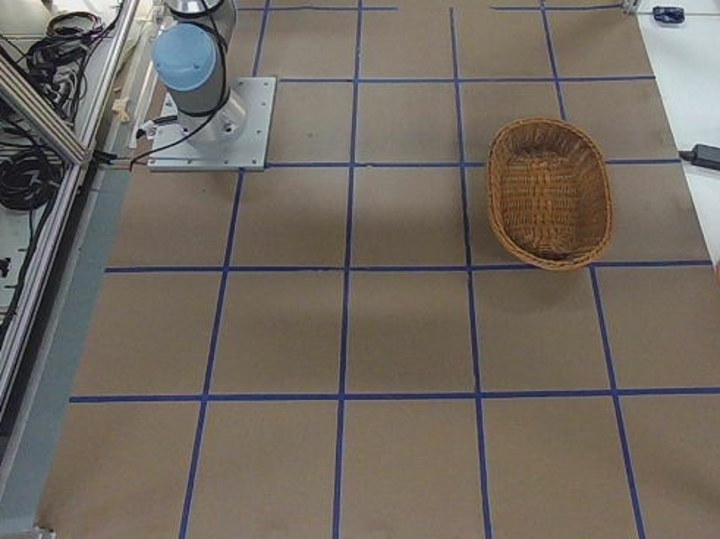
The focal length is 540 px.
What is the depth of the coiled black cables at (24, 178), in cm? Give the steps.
True size: about 21.4 cm
Edge pixels: (10, 207), (39, 150)
Size in pixels = sqrt((39 - 10)^2 + (207 - 150)^2) = 64 px
Distance from the camera = focal length * true size / size in pixels = 540 * 21.4 / 64 = 180.6 cm
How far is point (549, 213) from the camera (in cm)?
110.2
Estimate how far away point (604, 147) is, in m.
1.201
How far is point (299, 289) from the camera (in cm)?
104.6
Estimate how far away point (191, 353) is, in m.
0.984
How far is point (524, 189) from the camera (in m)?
1.129
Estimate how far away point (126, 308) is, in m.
1.028
